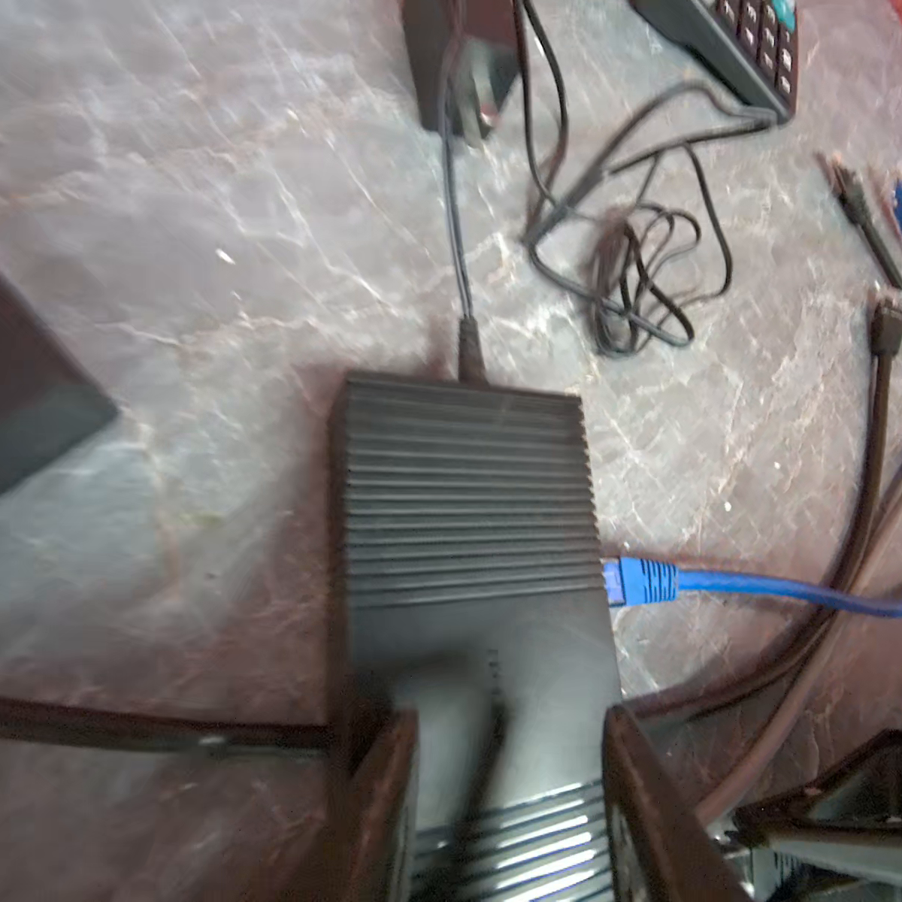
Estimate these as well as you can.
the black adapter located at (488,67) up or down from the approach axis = up
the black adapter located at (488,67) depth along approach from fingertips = 0.136 m
